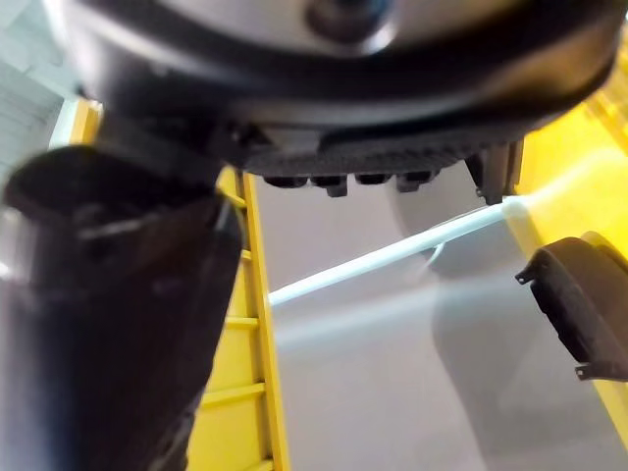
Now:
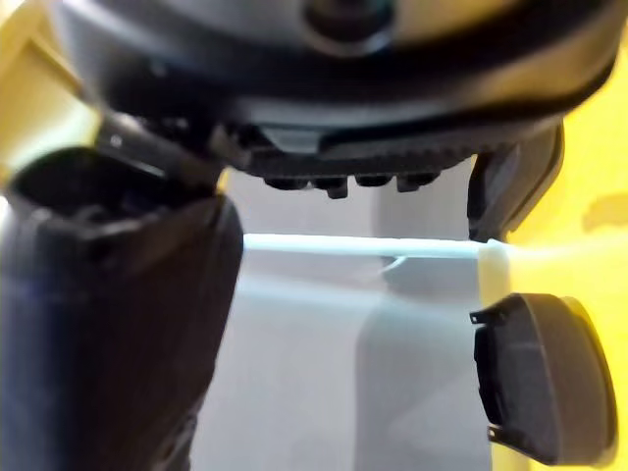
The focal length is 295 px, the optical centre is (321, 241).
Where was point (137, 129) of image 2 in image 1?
moved
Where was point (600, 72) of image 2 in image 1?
on the gripper
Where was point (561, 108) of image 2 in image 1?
on the gripper
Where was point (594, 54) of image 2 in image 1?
on the gripper
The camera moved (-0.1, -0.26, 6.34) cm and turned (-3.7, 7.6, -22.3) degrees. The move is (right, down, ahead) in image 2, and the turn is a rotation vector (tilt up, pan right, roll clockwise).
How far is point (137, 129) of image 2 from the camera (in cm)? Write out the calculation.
Same point in image 1: it moved, so can't triangulate
Depth by eye ≈ 4.8 cm
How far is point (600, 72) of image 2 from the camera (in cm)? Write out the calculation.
Same point in image 1: it moves with the camera, so can't triangulate
Depth by eye ≈ 5.0 cm
